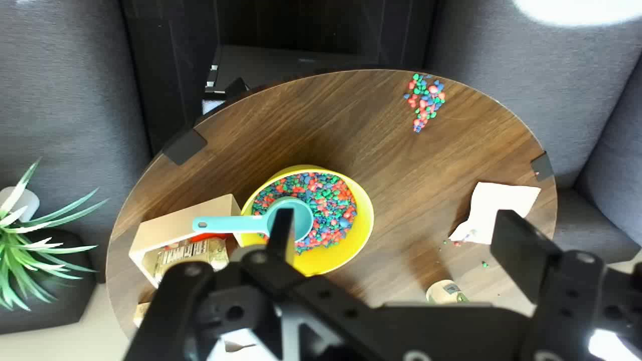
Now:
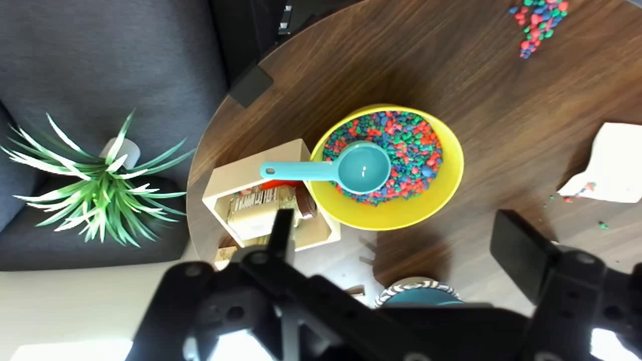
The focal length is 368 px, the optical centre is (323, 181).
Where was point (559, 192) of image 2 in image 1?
[450, 238]
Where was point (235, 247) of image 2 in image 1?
hidden
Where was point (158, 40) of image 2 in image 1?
[73, 88]
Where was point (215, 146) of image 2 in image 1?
[145, 201]
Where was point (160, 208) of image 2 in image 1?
[61, 265]
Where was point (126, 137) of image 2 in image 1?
[26, 187]
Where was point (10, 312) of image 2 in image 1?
out of view
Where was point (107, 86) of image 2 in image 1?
[6, 132]
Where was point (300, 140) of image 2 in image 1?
[230, 196]
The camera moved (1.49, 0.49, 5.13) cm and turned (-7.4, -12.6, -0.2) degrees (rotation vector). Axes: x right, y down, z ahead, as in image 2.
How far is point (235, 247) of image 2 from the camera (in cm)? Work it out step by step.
Match in image 1: hidden, so can't triangulate
Depth ≈ 61.4 cm
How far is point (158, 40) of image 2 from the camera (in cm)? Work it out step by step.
Match in image 1: (73, 88)
Lens distortion: small
With the camera's turn undone = (73, 88) rotated by (7.4, 12.6, 0.2) degrees = (171, 48)
Disparity in x = 171 - 158 = 13 px
Pixels from centre = 171 - 323 = -152 px
Depth = (focal length * move right - pixels from centre * move ahead) / disparity = (368 * 1.49 - (-152) * 5.13) / 13 = (548.32 - (-779.76)) / 13 = 1328.08 / 13 = 102.2 cm
